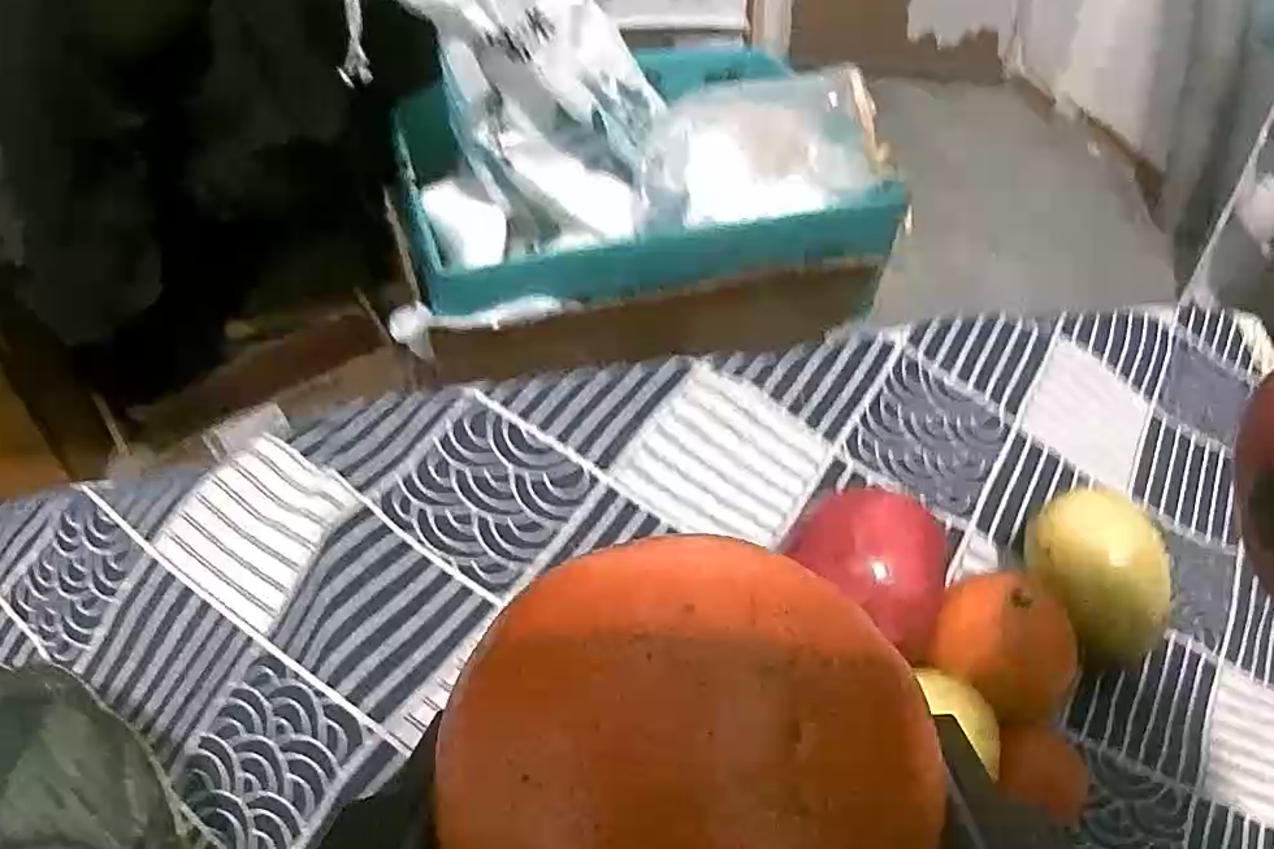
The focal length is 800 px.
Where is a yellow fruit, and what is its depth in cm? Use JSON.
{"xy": [1096, 545], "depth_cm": 29.2}
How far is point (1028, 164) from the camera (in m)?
1.374
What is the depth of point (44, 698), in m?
0.252
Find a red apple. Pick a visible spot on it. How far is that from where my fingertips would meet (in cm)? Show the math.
Where the fingertips would meet: pixel (688, 723), depth ~ 13.1 cm
Red apple: pixel (879, 545), depth ~ 26.4 cm
Forward = object depth - fingertip depth = 26.4 - 13.1 = 13.3 cm
Right of the fingertips ~ 6.4 cm
Down from the fingertips ~ -2.5 cm
Straight-line distance = sqrt(forward**2 + right**2 + down**2) = sqrt(13.3**2 + 6.4**2 + (-2.5)**2) = 15.0 cm
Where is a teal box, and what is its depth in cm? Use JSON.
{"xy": [858, 228], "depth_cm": 54.2}
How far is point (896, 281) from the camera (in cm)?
108.6
